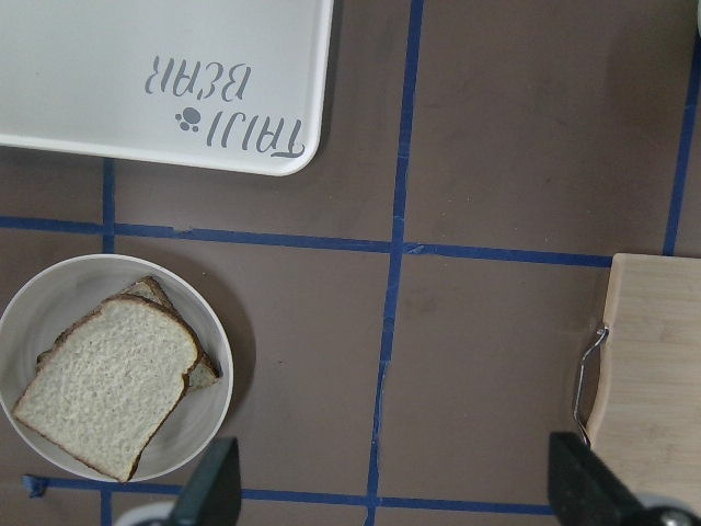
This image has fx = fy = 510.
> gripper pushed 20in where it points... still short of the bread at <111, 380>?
No.
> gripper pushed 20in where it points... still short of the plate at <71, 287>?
No.
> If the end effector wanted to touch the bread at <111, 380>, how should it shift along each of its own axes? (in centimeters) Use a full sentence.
In gripper coordinates, the offset from the fingertips to the bread at <111, 380> is 20.6cm to the left, 6.3cm down and 24.0cm forward.
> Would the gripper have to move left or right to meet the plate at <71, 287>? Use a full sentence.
The lateral correction needed for the plate at <71, 287> is to the left.
